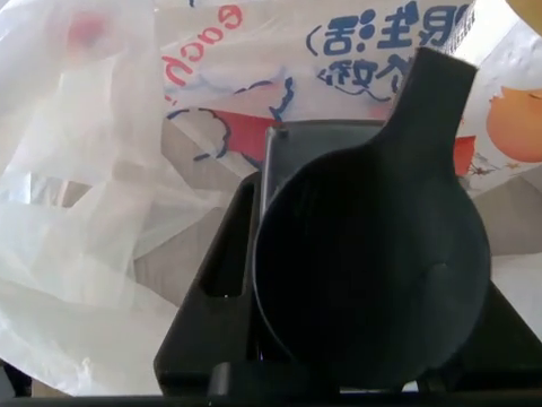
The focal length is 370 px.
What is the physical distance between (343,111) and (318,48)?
0.04 meters

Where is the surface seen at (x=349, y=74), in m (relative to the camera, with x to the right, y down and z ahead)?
(0.046, -0.075, 0.210)

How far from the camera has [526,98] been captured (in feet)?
0.35

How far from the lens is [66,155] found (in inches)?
6.52

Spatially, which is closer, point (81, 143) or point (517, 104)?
point (517, 104)

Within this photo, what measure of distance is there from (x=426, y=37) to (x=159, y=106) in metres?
0.15

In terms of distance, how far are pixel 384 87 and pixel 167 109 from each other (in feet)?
0.41

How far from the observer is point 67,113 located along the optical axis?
153 mm

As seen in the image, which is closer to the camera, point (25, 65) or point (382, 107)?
point (25, 65)

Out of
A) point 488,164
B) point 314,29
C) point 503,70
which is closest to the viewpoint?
point 503,70

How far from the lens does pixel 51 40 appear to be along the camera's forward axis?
123 mm

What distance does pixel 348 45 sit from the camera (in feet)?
0.67

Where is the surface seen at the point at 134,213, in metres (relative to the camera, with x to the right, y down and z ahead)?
(-0.069, 0.005, 0.193)

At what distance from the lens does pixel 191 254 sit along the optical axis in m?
0.20

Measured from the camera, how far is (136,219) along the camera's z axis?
194 millimetres

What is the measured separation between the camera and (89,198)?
0.591 feet
